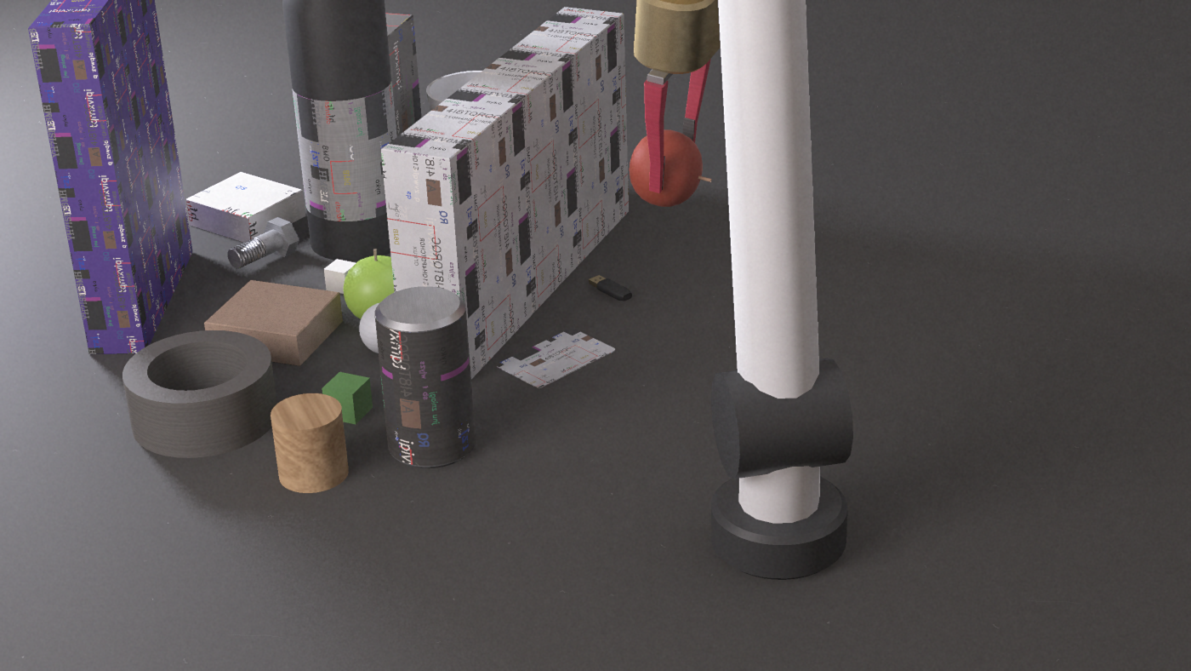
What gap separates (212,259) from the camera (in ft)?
5.575

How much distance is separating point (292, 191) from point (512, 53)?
296 mm

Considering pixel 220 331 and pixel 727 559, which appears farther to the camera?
pixel 220 331

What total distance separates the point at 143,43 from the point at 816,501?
2.319 feet

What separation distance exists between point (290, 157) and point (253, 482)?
0.606m

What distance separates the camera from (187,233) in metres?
1.694

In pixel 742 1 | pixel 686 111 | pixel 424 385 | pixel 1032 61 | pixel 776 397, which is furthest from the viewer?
pixel 1032 61

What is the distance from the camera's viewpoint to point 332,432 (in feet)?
4.402

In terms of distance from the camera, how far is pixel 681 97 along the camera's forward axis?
2010 mm

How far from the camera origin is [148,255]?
5.121 feet

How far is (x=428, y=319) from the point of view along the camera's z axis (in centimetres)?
132.5

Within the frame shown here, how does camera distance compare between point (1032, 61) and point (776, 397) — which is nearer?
point (776, 397)

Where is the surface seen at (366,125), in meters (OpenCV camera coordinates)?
(-0.201, -0.184, 1.630)

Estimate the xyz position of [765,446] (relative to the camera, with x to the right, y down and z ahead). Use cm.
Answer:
(10.9, 7.2, 119.9)

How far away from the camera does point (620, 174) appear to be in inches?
67.84

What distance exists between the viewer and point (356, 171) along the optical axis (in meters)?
1.645

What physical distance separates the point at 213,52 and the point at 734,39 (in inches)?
46.56

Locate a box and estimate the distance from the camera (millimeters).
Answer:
(514, 175), 1503 millimeters
